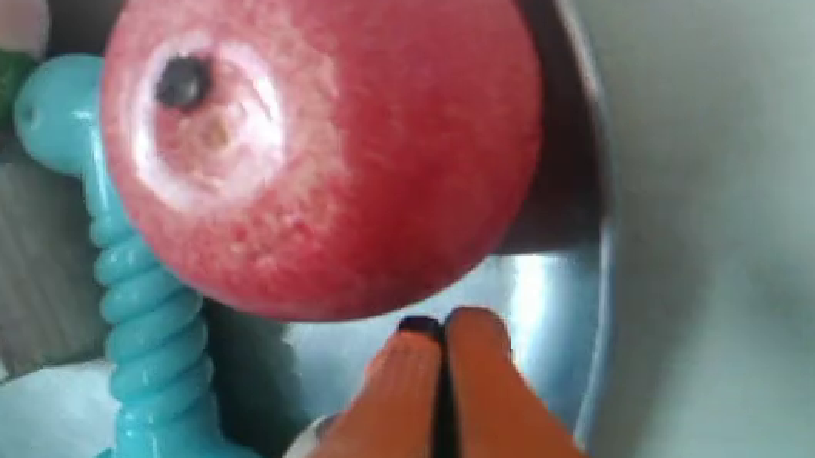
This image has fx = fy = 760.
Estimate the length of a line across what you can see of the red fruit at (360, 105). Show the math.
Actual size ≈ 7.2 cm
Opposite edges: (107, 144), (537, 78)
Size in the image = √((537 − 107)² + (144 − 78)²) = 435 px
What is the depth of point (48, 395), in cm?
23.6
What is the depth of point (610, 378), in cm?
16.6
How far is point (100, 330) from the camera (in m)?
0.19
